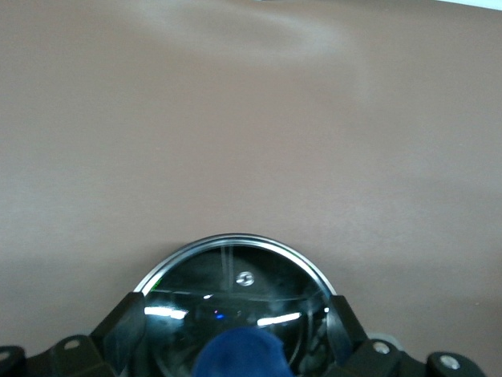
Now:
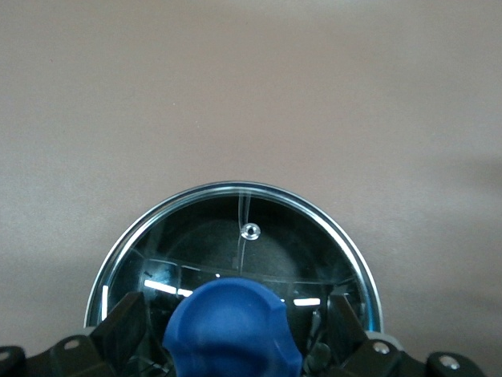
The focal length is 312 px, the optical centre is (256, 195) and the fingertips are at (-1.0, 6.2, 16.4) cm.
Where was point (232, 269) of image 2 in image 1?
[220, 291]
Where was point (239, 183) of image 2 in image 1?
[233, 234]
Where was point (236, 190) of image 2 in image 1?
[230, 240]
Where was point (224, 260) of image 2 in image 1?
[213, 284]
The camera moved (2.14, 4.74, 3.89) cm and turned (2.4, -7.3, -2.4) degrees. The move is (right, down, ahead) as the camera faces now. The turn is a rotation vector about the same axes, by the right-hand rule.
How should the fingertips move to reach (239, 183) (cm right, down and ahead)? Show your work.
In image 1: (233, 234)
Lens distortion: small
Corrected for the turn = (233, 234) rotated by (-2.4, 7.3, 2.4) degrees = (271, 247)
Disparity in y = 247 - 183 = 64 px
Pixels from centre = 247 - 195 = 52 px
Depth = (focal length * move down - pixels from centre * move ahead) / disparity = (312 * 4.74 - 52 * 3.89) / 64 = (1478.88 - 202.28) / 64 = 1276.6 / 64 = 19.9 cm
Right of the camera = (x - centre x) * depth / focal length = (239 - 256) * 19.9 / 312 = -1.1 cm
Down from the camera = (y - centre y) * depth / focal length = (183 - 195) * 19.9 / 312 = -0.8 cm
Offset = (right, down, depth) - fingertips = (-1.1, -0.8, 19.9) - (-1.0, 6.2, 16.4) = (-0.1, -7.0, 3.5) cm
Would closing now pinch that exact spot? no
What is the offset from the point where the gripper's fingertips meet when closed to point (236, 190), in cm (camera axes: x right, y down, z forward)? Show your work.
In image 1: (230, 240)
Lens distortion: small
Corrected for the turn = (230, 240) rotated by (-2.4, 7.3, 2.4) degrees = (268, 253)
Disparity in y = 253 - 190 = 63 px
Pixels from centre = 253 - 195 = 58 px
Depth = (focal length * move down - pixels from centre * move ahead) / disparity = (312 * 4.74 - 58 * 3.89) / 63 = (1478.88 - 225.62) / 63 = 1253.26 / 63 = 19.9 cm
Right of the camera = (x - centre x) * depth / focal length = (236 - 256) * 19.9 / 312 = -1.3 cm
Down from the camera = (y - centre y) * depth / focal length = (190 - 195) * 19.9 / 312 = -0.3 cm
Offset = (right, down, depth) - fingertips = (-1.3, -0.3, 19.9) - (-1.0, 6.2, 16.4) = (-0.3, -6.5, 3.5) cm
Would closing now pinch that exact spot? no
